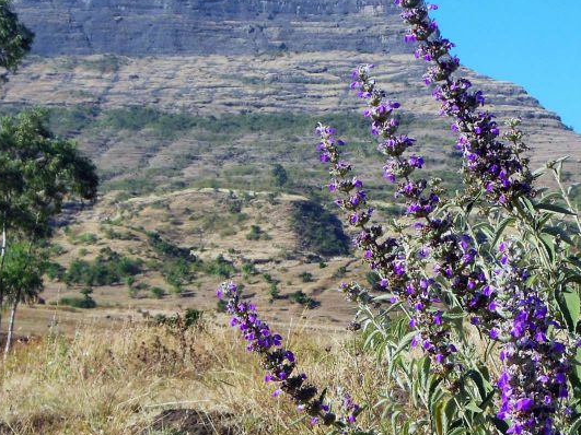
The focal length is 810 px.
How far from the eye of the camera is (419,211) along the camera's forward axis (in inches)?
108

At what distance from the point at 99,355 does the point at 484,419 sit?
8.29m

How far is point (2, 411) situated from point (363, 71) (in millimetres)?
6107

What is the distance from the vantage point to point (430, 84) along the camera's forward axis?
2.83 meters

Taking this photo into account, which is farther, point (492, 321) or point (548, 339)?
point (492, 321)

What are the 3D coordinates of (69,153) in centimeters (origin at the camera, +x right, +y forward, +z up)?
(-800, 3051, 227)

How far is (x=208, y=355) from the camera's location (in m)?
9.43

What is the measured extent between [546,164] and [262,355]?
52.4 inches

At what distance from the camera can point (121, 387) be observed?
778 cm

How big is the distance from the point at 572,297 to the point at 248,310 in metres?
1.11

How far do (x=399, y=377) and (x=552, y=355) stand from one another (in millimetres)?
1833

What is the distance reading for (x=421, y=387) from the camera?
2746 mm

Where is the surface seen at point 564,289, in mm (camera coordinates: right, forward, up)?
(826, 2373, -215)

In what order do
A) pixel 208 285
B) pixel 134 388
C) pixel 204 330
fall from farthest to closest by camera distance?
1. pixel 208 285
2. pixel 204 330
3. pixel 134 388

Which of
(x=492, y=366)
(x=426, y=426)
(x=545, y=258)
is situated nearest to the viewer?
(x=545, y=258)

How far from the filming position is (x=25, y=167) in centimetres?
2840

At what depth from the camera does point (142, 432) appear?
251 inches

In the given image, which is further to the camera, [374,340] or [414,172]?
[374,340]

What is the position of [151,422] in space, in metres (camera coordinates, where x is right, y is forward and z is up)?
(-1.12, 6.52, -1.66)

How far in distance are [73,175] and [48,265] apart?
370cm

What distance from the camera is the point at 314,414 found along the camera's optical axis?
8.95 ft

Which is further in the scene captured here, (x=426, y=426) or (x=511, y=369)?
(x=426, y=426)

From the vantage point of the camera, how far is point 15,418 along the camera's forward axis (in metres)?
7.17
